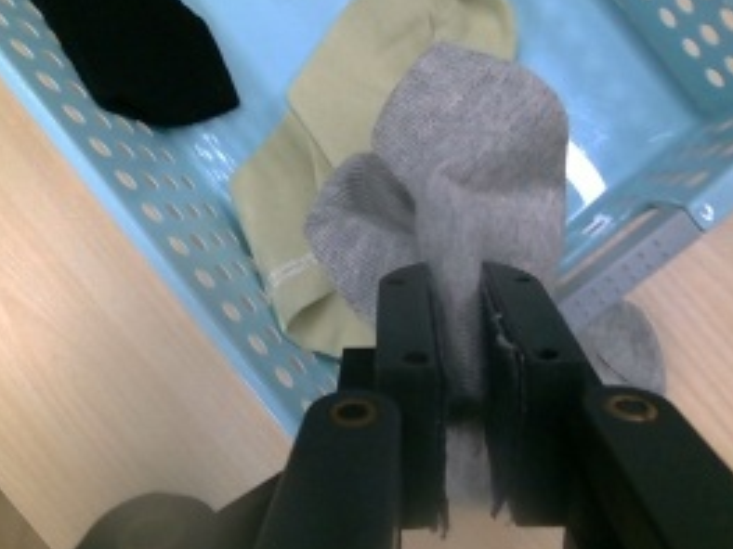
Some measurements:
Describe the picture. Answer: A black gripper holds a grey sock over a light blue plastic basket containing pale green and black fabric items, on a light wood surface.
How far away does the black sock @ (132, 29) sit from the point where this was shot? Answer: 26.2 cm
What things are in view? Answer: Socks, a basket, a gripper and a wooden surface
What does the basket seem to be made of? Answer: It seems to be made of plastic.
